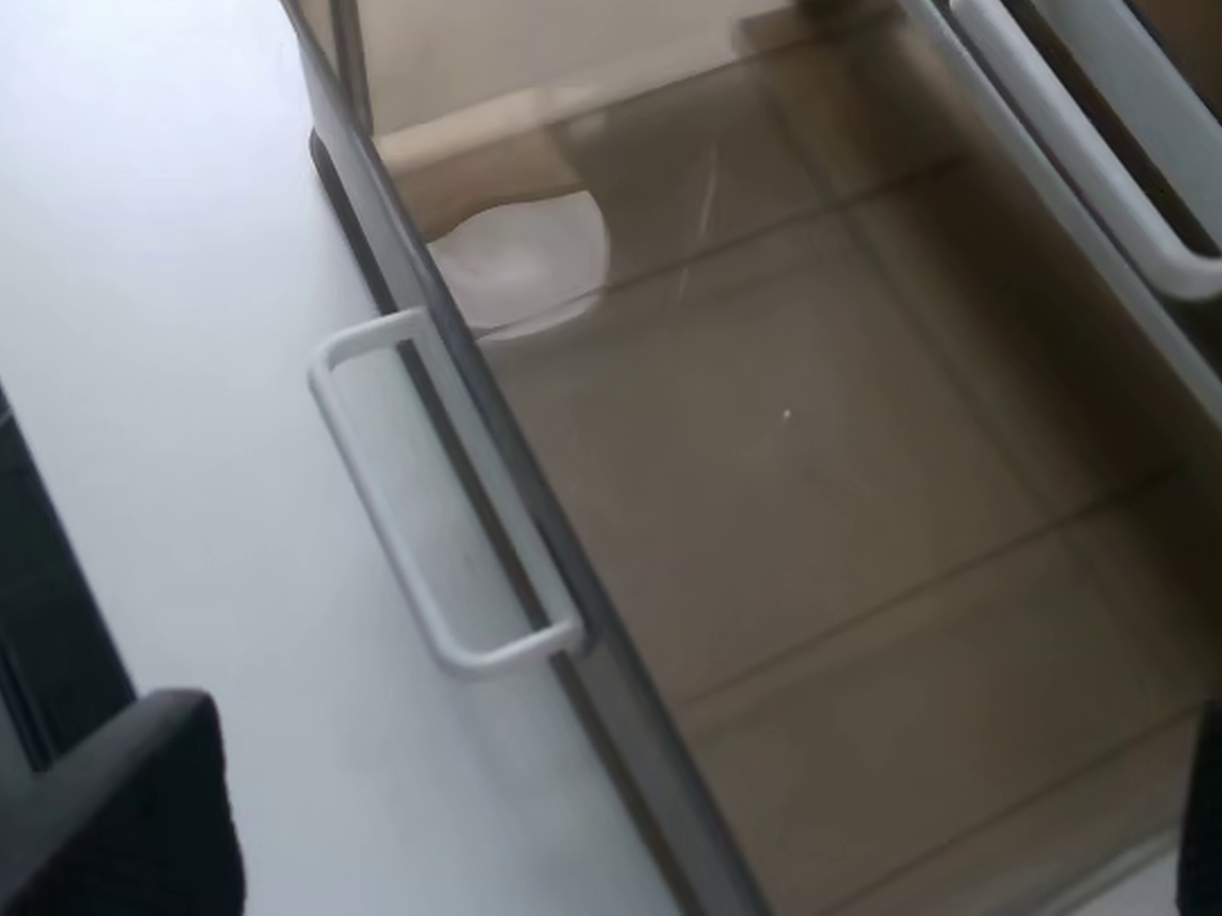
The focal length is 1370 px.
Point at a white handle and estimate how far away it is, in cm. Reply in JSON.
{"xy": [1126, 66], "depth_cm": 32.7}
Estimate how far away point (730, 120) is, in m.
0.46
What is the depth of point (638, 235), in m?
0.44
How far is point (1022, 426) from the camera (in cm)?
43.0
